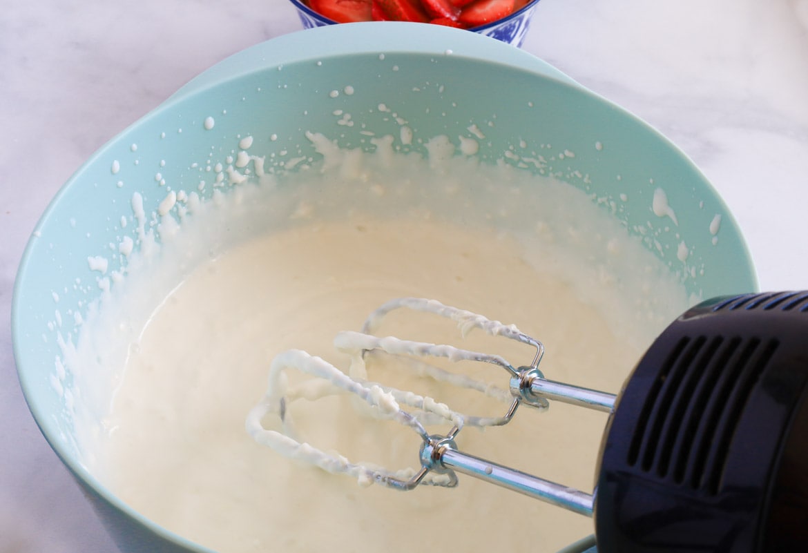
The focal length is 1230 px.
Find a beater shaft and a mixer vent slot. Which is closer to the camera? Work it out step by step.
Beater shaft: at (503, 476), depth: about 48.0 cm
Mixer vent slot: at (697, 409), depth: about 38.5 cm
Depths: 38.5 < 48.0
Closer: mixer vent slot
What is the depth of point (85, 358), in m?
0.63
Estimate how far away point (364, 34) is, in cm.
67.4
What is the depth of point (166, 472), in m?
0.63
